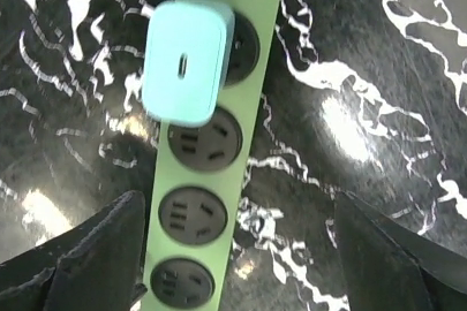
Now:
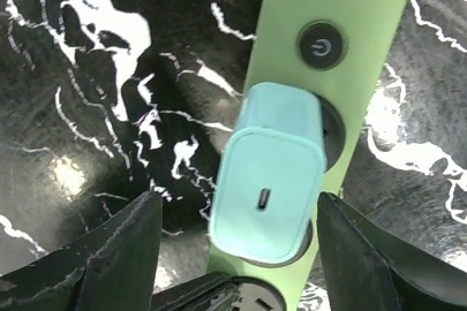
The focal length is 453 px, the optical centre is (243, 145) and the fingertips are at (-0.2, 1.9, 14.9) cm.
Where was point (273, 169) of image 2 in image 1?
[187, 36]
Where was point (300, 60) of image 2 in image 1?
out of view
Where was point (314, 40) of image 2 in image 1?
out of view
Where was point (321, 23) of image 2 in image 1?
out of view
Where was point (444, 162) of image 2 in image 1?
[352, 79]
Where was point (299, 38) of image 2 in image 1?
out of view
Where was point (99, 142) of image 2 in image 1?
[59, 80]
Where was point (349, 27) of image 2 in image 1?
out of view
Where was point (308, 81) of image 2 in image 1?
out of view
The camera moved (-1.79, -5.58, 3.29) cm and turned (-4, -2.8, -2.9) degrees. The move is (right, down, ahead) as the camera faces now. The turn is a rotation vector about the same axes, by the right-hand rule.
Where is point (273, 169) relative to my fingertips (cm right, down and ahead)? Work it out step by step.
In image 1: (187, 36)
Lens distortion: small
Corrected for the turn = (187, 36) rotated by (4, 2.8, 2.9) degrees = (215, 0)
Parallax in y = 0 - 169 = -169 px
Pixels from centre = 0 - 145 = -145 px
Depth = (focal length × move down - pixels from centre × move ahead) / parallax = (453 × (-5.58) - (-145) × 3.29) / (-169) = (-2527.74 - (-477.05)) / (-169) = -2050.69 / (-169) = 12.1 cm
Right of the camera = (x - centre x) × depth / focal length = (273 - 243) × 12.1 / 453 = 0.8 cm
Down from the camera = (y - centre y) × depth / focal length = (169 - 145) × 12.1 / 453 = 0.6 cm
From the fingertips = (right, down, depth) - fingertips = (0.8, 0.6, 12.1) - (-0.2, 1.9, 14.9) = (1.0, -1.3, -2.8) cm
Between the fingers? no
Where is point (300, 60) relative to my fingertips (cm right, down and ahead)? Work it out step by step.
In image 1: out of view, so can't triangulate
Depth ≈ 15.7 cm
Right of the camera = (x - centre x) × depth / focal length = (300 - 243) × 15.7 / 453 = 2.0 cm
Down from the camera = (y - centre y) × depth / focal length = (60 - 145) × 15.7 / 453 = -2.9 cm
From the fingertips = (right, down, depth) - fingertips = (2.0, -2.9, 15.7) - (-0.2, 1.9, 14.9) = (2.2, -4.8, 0.8) cm
Between the fingers? no
